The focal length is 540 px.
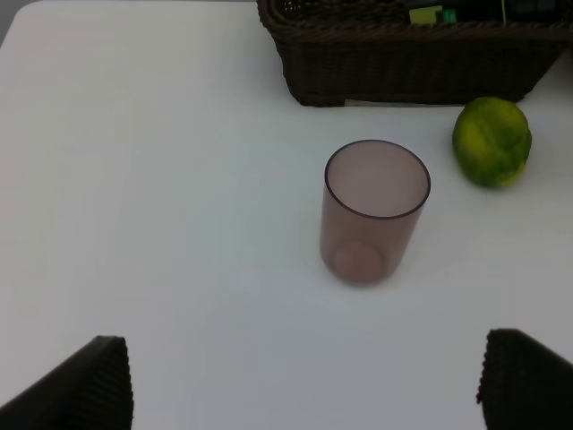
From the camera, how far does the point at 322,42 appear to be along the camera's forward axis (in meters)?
0.45

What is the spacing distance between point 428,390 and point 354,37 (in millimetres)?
275

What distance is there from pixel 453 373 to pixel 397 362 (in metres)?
0.04

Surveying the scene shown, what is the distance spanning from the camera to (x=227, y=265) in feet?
1.37

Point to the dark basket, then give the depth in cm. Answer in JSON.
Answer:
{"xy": [403, 67], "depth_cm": 47.9}

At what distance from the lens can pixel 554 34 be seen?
438mm

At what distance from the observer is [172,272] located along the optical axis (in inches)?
16.19

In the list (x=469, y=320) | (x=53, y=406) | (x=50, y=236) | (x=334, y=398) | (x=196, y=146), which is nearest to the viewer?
(x=53, y=406)

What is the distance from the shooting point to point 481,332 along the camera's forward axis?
386 millimetres

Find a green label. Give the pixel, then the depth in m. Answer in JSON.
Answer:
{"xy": [430, 13], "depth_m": 0.564}

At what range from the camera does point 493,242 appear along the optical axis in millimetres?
434

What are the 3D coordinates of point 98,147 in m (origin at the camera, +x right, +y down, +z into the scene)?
(-0.173, -0.063, 0.490)

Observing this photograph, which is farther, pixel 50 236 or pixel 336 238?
pixel 50 236

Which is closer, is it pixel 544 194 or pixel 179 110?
pixel 544 194

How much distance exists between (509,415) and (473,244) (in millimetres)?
340

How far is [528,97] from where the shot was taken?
0.54 meters

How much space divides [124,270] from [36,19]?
1.197 ft

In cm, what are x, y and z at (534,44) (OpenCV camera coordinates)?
(20.1, -14.3, 45.1)

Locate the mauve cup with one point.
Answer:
[375, 210]

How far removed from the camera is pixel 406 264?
0.42 meters
